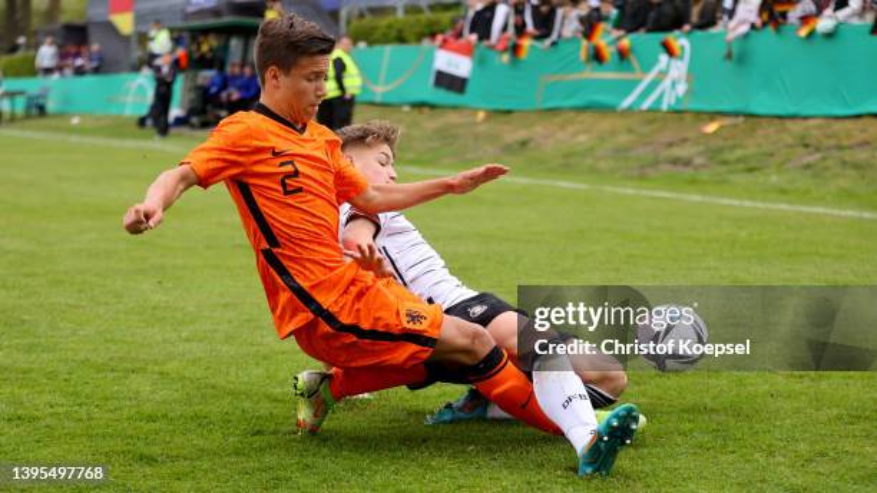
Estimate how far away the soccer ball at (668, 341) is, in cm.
563.7
